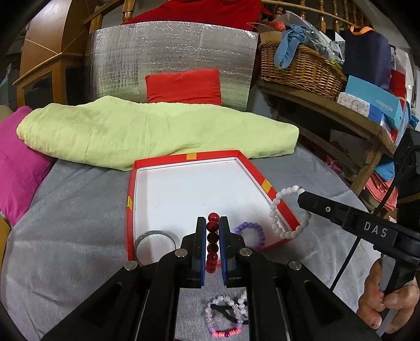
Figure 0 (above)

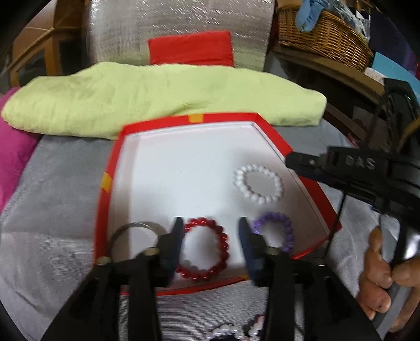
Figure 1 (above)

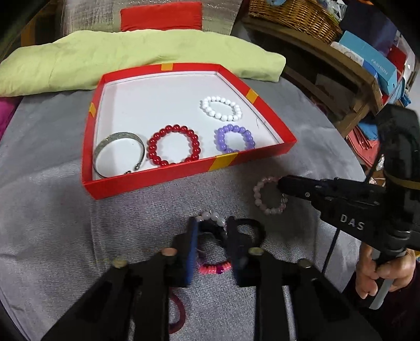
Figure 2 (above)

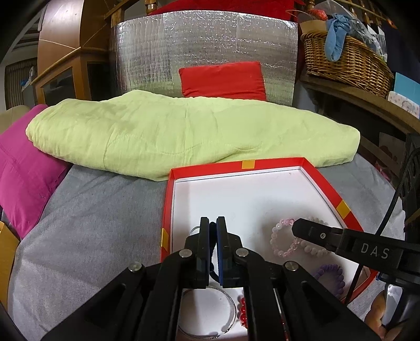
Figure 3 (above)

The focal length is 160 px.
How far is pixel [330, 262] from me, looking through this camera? ~145 mm.
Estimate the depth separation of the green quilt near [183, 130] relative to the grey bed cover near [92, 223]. ~88 mm.
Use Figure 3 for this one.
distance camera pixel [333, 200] ~212 mm.
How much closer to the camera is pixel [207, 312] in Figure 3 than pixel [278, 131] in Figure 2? 115 mm.
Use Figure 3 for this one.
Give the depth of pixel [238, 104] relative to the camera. ~398 mm.
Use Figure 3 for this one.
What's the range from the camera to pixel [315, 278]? ~131 mm.
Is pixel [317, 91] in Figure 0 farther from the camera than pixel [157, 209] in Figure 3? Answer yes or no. Yes.
